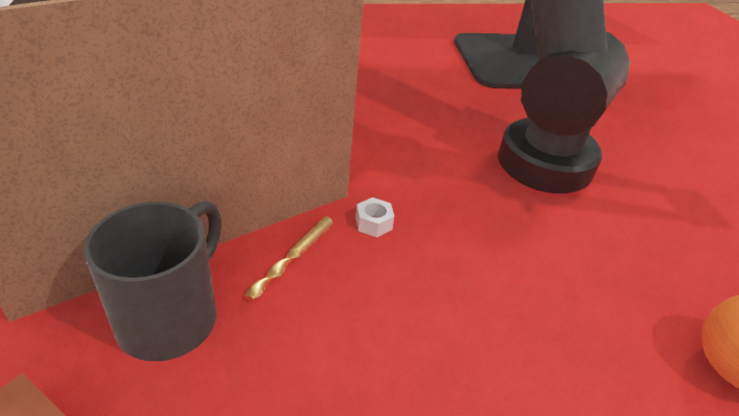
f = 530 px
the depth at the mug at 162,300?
It's about 32.9 centimetres away.
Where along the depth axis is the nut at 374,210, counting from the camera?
Depth: 50.1 centimetres.
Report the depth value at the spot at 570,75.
The spot at 570,75 sits about 48.6 centimetres away.
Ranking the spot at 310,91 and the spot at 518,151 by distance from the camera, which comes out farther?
Probably the spot at 518,151.
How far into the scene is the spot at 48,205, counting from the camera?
I'd say 34.5 centimetres.
